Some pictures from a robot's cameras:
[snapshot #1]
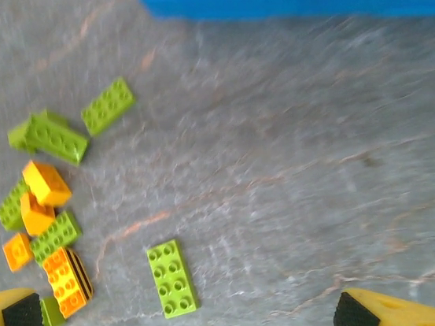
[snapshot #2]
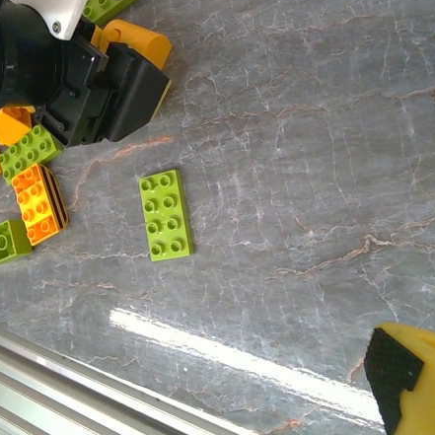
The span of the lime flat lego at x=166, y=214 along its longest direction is 6.4 cm.
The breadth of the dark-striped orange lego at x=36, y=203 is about 3.7 cm.
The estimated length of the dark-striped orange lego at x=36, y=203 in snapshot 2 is 6.1 cm.
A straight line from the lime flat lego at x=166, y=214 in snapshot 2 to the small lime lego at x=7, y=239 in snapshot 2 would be 15.0 cm long.
